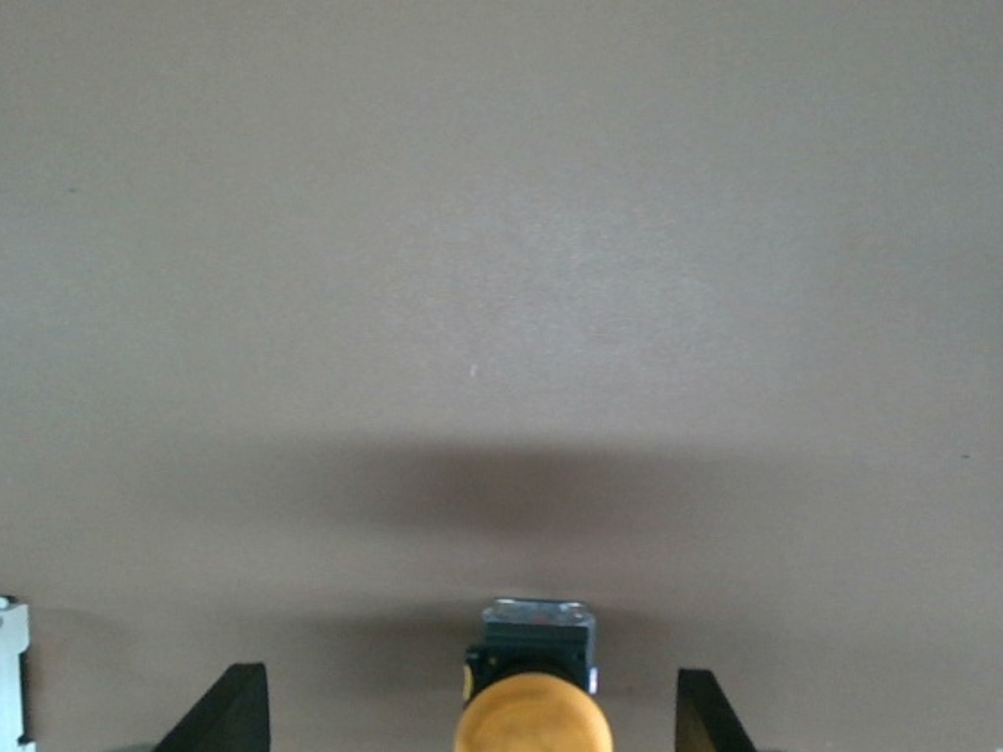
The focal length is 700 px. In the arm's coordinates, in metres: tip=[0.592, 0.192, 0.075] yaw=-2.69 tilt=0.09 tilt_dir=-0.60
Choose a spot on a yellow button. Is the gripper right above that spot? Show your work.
Yellow button: pixel (533, 745)
Spot straight below the gripper: (497, 616)
Offset right in the picture ~ 0.013 m
Offset up in the picture ~ -0.017 m
Picture right, in the arm's axes = (cos(yaw), sin(yaw)) = (cos(-2.69), sin(-2.69)) = (-0.900, -0.436)
Picture up, in the arm's axes = (-sin(yaw), cos(yaw)) = (0.436, -0.900)
Move = offset right * picture right + offset up * picture up = 0.013 * (-0.900, -0.436) + (-0.017) * (0.436, -0.900) = (-0.019, 0.010) m
New position = tip + move = (0.592, 0.192) + (-0.019, 0.010) = (0.573, 0.202) m
Distance to move = sqrt((-0.019)**2 + 0.010**2) = 0.021 m
Lined up (within 0.02 m)? 0.021 >= 0.02, so no
